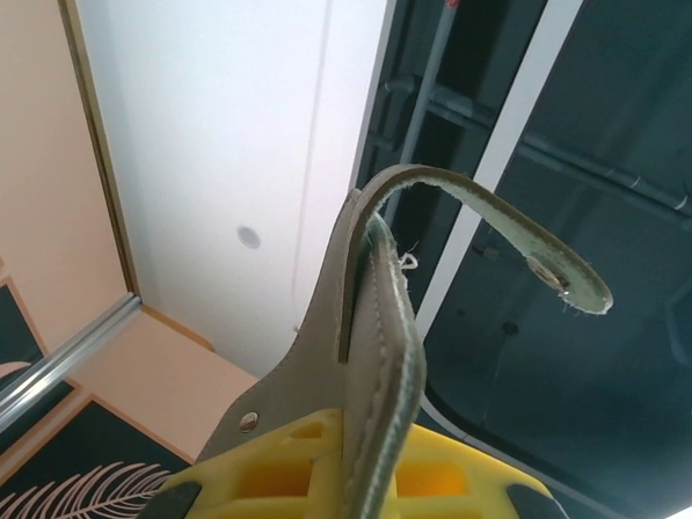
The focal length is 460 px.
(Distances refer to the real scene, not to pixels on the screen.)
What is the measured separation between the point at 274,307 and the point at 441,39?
69.62 inches

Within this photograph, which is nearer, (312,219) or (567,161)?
(567,161)

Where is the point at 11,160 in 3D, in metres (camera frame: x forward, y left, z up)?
(0.638, 0.473, 0.140)

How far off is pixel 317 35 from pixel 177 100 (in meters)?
0.852

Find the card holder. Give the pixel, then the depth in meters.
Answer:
(378, 322), 0.075 meters

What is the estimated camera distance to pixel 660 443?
2.642 m

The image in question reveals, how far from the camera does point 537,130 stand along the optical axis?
180.3 centimetres

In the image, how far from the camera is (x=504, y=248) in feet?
8.357

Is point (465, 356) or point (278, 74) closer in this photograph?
point (278, 74)

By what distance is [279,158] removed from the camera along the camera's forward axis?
2.065 metres

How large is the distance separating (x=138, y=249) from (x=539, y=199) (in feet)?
8.440

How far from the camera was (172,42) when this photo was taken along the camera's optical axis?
6.416 ft

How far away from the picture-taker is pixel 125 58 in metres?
2.145

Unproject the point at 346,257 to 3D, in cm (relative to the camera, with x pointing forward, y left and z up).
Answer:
(9.8, 0.0, 0.0)

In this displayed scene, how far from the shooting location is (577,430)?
287.6cm

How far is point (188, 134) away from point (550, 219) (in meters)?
1.799

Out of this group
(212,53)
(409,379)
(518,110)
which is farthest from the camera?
(212,53)

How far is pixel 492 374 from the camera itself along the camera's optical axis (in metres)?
3.036
